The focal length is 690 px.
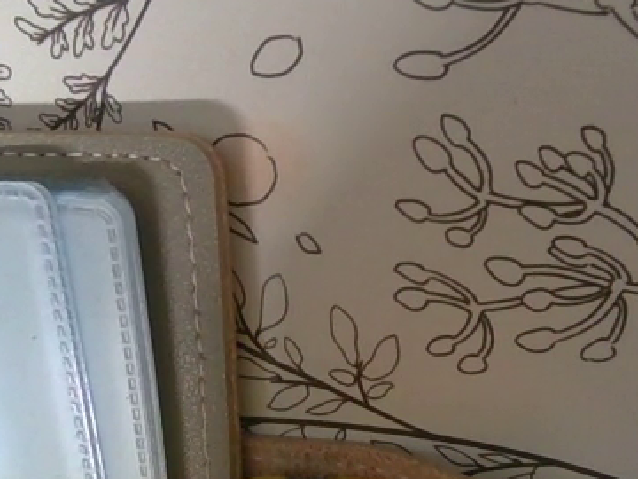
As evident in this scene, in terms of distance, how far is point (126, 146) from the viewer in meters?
0.08

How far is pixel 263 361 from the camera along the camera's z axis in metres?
0.09

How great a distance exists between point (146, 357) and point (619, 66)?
0.06 m

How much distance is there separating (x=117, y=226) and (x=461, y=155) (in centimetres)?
4.0

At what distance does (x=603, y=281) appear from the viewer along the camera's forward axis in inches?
2.99

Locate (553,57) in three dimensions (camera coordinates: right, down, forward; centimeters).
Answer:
(2.4, -1.8, 7.0)

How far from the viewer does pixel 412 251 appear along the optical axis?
0.08 metres

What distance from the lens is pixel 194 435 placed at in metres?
0.09

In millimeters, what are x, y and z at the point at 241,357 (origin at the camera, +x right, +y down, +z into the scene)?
(-10, 15, 89)

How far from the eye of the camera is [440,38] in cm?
7.2

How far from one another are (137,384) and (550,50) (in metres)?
0.06

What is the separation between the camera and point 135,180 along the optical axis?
0.268 ft

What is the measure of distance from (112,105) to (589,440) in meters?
0.07

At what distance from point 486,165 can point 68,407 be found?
2.35 inches

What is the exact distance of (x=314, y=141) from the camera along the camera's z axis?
0.08 meters

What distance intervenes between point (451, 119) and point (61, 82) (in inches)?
1.84

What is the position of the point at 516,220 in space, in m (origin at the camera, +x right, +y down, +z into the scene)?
(0.022, -0.002, 0.076)

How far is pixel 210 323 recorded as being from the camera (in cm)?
8.5
